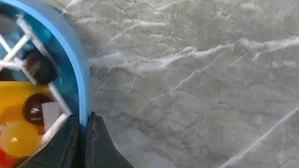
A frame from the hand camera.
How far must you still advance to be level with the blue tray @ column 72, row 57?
1.6 cm
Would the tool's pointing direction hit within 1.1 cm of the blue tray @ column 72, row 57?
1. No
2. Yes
1
